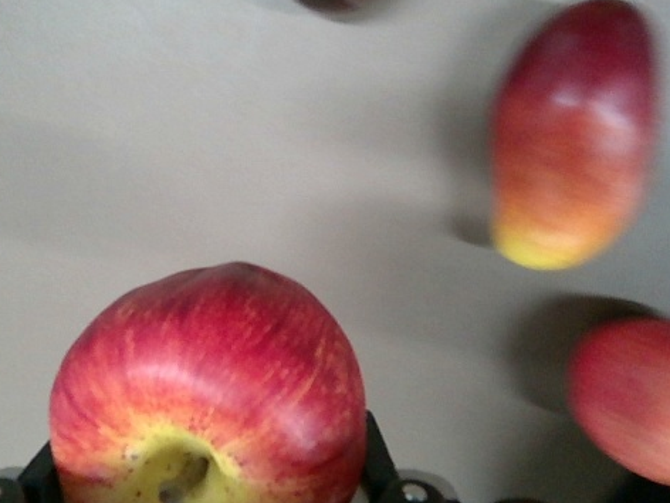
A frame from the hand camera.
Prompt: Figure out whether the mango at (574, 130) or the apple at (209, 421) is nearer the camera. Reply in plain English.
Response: Closer: the apple

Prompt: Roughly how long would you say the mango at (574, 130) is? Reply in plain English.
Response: It's 11.6 centimetres long.

